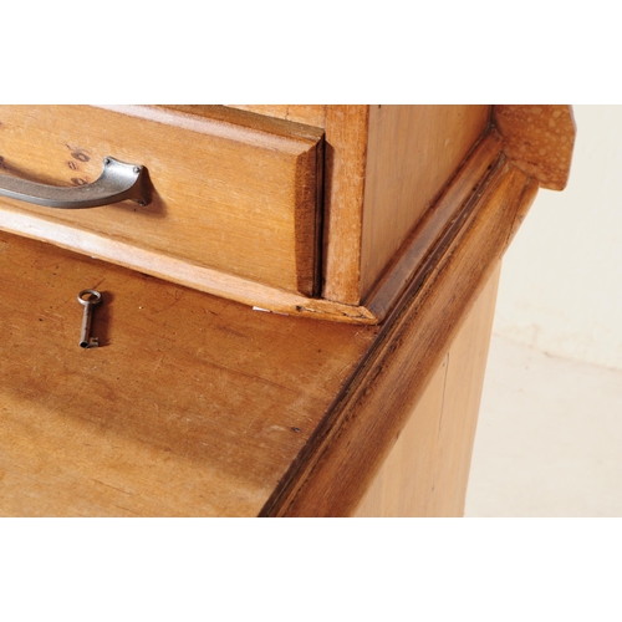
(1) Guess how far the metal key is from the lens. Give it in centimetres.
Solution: 88.5
